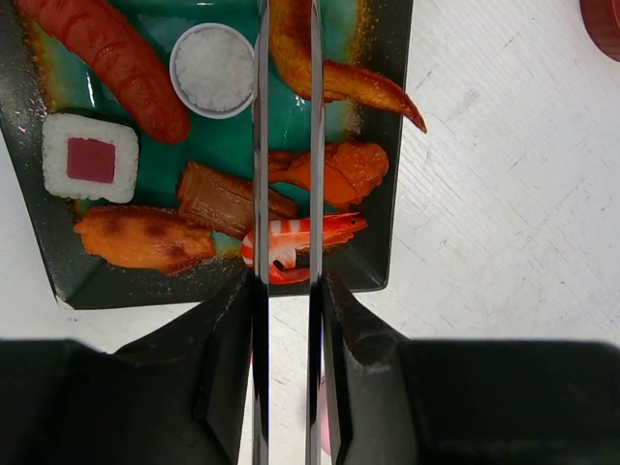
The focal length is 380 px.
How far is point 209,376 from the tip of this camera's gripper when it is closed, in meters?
0.068

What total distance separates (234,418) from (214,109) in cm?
14.3

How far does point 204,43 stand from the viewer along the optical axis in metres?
0.177

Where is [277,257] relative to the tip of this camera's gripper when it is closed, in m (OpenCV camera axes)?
(-0.010, -0.004, 0.078)

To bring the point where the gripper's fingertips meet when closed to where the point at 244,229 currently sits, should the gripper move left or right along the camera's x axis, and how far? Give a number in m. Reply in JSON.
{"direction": "left", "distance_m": 0.028}

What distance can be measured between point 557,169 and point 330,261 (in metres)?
0.169

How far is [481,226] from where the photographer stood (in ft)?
0.886

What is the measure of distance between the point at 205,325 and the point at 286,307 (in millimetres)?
192

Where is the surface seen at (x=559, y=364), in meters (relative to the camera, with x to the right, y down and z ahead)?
(0.022, 0.011, 0.032)

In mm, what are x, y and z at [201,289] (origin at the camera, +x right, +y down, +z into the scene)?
(-64, 33, 240)

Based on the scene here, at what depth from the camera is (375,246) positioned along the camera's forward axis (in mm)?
239

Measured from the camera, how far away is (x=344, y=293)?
117 mm

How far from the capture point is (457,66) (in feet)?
0.734

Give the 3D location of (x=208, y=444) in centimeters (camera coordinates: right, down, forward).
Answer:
(-2.1, 4.7, 8.4)

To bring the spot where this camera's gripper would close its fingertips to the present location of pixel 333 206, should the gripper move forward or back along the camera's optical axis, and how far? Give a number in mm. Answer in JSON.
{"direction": "forward", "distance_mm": 72}

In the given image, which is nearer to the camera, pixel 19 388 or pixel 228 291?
pixel 19 388

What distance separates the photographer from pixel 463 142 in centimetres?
24.3

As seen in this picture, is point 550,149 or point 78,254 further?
point 550,149

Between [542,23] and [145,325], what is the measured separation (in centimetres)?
32.0

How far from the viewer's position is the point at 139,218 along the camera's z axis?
0.211 m

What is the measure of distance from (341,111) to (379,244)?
0.273 ft

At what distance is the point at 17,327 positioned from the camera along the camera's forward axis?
263mm

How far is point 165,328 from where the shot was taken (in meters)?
0.089

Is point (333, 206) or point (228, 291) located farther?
point (333, 206)

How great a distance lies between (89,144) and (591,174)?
0.315 meters

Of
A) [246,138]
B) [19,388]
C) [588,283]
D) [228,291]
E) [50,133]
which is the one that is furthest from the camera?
[588,283]

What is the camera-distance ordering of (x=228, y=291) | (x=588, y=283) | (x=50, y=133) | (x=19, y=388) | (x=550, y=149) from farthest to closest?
(x=588, y=283) → (x=550, y=149) → (x=50, y=133) → (x=228, y=291) → (x=19, y=388)
